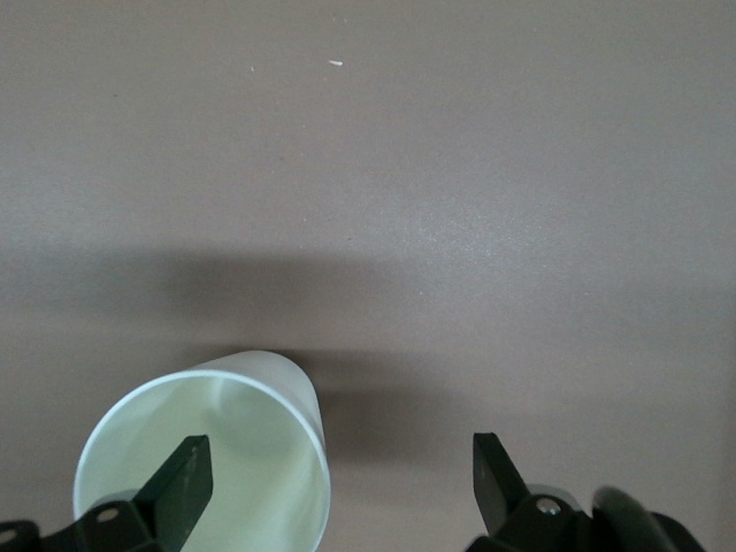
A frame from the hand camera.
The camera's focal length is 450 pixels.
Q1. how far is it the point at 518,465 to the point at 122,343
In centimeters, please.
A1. 19.7 cm

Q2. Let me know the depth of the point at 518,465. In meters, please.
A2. 0.215 m

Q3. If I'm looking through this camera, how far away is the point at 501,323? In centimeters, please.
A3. 21.3 cm

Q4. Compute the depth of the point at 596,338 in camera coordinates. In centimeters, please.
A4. 21.4 cm

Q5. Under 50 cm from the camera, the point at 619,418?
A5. Yes

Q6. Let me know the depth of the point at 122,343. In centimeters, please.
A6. 20.7 cm

